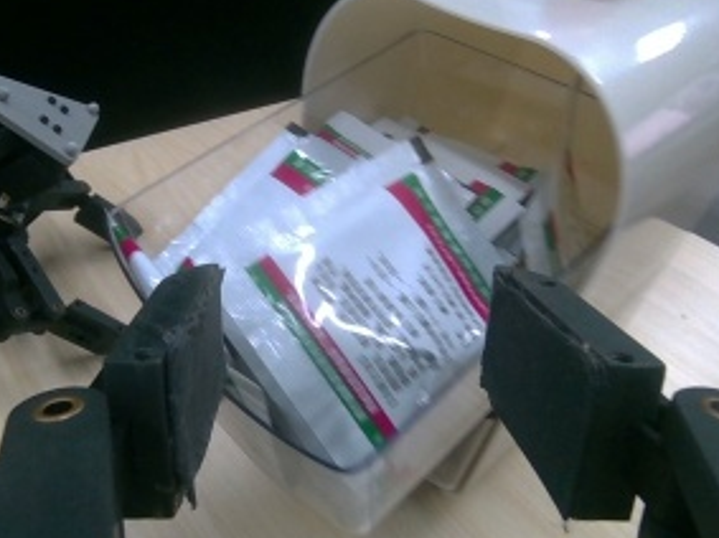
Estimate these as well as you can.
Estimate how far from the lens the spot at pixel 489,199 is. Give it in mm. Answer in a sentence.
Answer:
Measured from the camera, the spot at pixel 489,199 is 212 mm away.
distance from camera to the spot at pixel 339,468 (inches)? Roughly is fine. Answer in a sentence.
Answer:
The z-distance from the camera to the spot at pixel 339,468 is 5 in.
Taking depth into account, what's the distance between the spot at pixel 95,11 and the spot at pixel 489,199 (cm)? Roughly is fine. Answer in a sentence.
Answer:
distance from the spot at pixel 95,11 to the spot at pixel 489,199 is roughly 61 cm
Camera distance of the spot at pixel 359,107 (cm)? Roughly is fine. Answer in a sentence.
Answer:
Seen from the camera, the spot at pixel 359,107 lies at a depth of 24 cm.
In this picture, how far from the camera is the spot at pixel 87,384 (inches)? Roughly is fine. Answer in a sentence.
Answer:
The camera is separated from the spot at pixel 87,384 by 11 in.
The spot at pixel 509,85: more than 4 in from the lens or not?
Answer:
Yes
